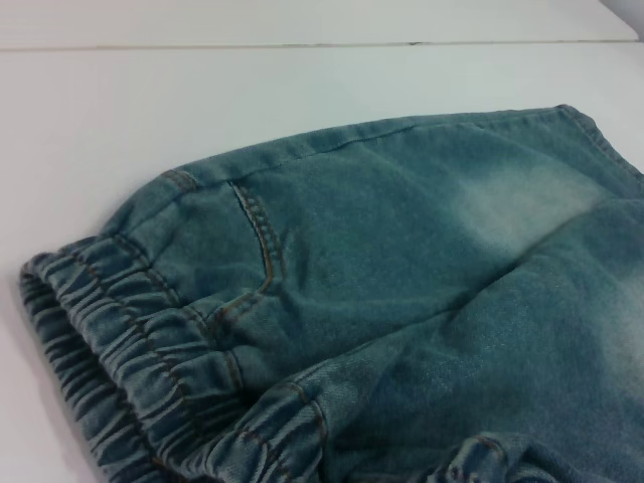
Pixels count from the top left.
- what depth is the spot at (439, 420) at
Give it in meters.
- around 0.265 meters
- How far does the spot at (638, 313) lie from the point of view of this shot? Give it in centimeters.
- around 35.4 centimeters
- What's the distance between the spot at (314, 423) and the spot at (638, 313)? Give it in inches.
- around 8.8 inches
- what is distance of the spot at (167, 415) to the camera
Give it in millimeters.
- around 215 millimeters
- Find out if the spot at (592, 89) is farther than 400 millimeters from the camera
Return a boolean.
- true
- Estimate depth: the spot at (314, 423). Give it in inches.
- around 9.1 inches
